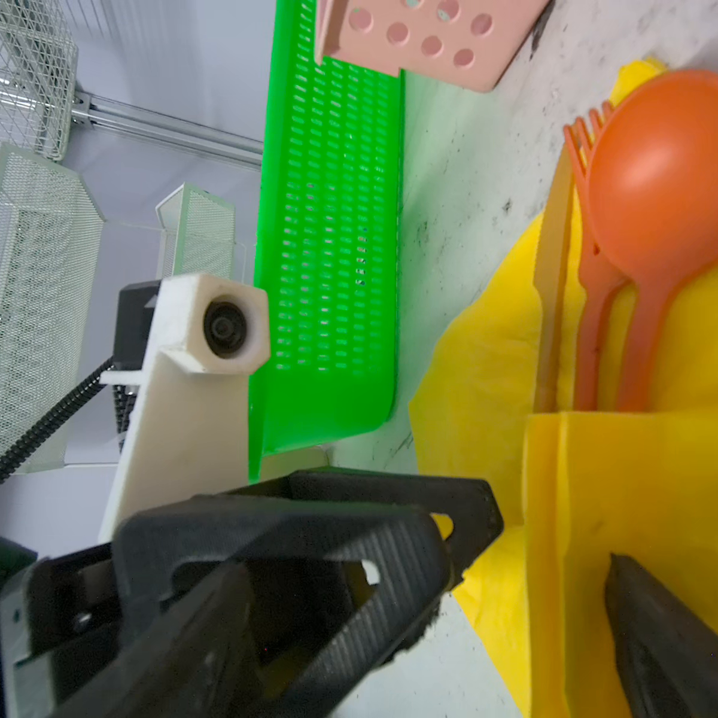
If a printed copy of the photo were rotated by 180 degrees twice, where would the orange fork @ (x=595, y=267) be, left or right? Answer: right
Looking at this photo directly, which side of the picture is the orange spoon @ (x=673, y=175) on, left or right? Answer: right
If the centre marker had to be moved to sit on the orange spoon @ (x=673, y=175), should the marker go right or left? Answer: right
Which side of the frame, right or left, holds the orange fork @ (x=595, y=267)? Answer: right
